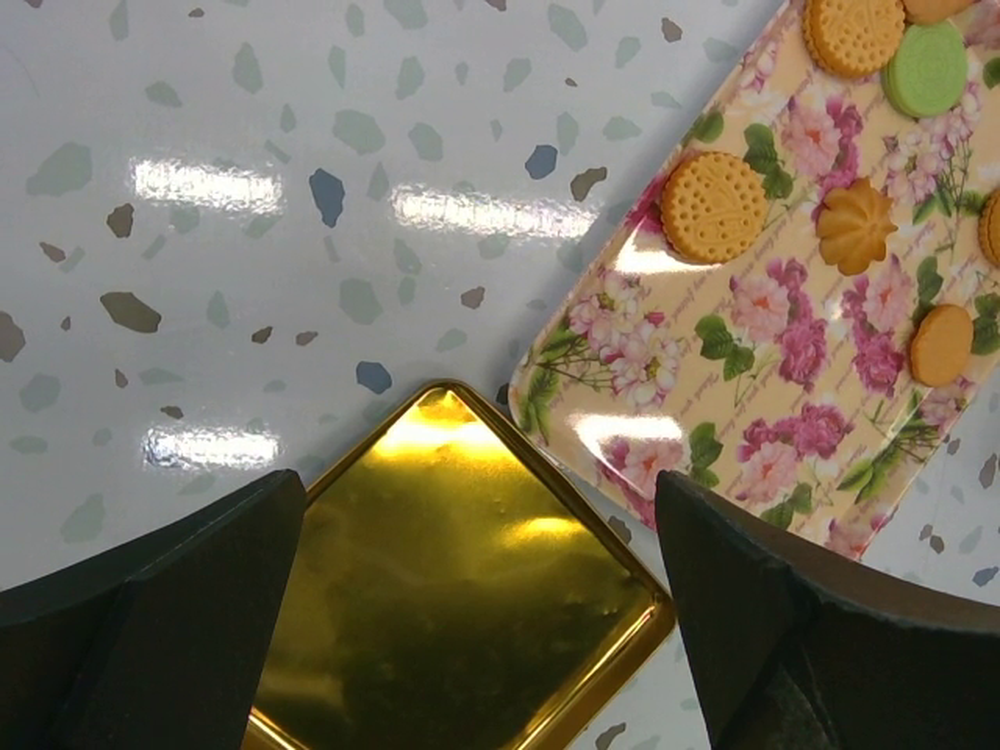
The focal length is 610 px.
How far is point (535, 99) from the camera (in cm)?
25.1
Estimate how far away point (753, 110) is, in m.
0.27
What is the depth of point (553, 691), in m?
0.30
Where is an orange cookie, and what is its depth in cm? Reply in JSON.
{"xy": [942, 342], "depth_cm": 31.1}
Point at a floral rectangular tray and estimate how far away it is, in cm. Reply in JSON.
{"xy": [752, 374], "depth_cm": 29.2}
